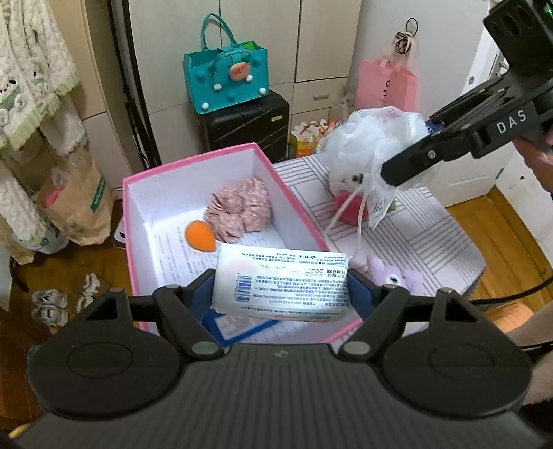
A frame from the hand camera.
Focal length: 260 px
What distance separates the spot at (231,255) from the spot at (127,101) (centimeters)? 126.2 cm
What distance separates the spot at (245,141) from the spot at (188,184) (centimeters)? 65.2 cm
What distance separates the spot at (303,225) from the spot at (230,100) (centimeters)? 74.6 cm
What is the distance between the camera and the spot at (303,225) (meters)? 0.302 m
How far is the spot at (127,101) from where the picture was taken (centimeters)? 101.8 cm
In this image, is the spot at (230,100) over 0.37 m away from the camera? Yes
